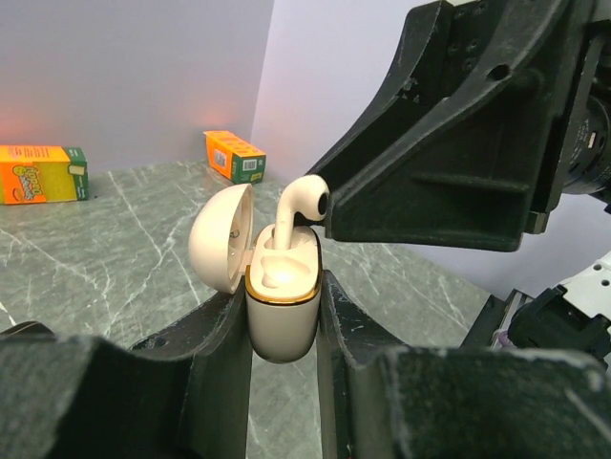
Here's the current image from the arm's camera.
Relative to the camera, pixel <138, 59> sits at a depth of 69 cm.
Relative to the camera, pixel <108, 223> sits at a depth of 59 cm.
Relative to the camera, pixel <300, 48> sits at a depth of 83 cm.
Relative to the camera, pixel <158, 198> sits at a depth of 70 cm.
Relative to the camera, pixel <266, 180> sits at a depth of 90 cm.
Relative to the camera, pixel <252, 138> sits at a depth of 100 cm.
